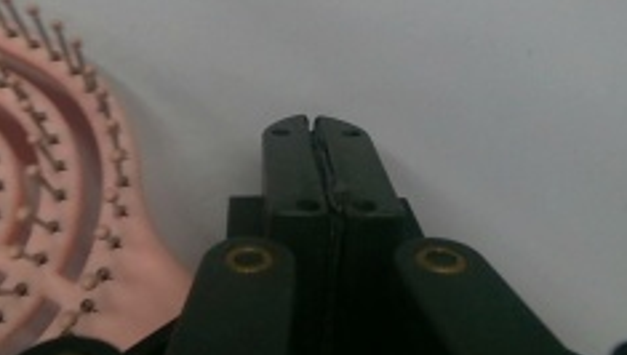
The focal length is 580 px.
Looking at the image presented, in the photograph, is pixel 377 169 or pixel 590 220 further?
pixel 590 220

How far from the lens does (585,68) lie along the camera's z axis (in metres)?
0.13

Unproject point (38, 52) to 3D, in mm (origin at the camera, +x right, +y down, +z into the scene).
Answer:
(-45, -21, 91)

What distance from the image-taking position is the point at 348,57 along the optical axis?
0.400 feet

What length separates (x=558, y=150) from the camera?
0.13 meters

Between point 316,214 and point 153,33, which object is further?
point 153,33

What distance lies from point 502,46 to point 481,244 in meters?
0.04

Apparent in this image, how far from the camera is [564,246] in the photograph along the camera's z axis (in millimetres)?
123

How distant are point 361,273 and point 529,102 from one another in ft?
0.24

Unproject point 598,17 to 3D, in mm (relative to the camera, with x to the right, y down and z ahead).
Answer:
(65, -37, 137)

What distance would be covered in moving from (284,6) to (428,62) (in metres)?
0.03

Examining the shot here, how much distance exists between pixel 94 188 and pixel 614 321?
0.10 metres

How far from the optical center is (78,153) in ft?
0.29

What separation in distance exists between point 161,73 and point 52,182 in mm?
34

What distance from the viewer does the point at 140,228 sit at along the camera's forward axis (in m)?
0.09

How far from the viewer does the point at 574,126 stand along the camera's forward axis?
5.10 inches

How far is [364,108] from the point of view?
0.12 metres

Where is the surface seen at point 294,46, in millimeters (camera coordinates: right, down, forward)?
(-4, -27, 120)

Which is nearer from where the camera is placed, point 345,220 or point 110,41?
point 345,220

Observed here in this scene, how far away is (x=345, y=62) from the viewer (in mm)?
121

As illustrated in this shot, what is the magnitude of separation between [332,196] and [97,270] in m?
0.04
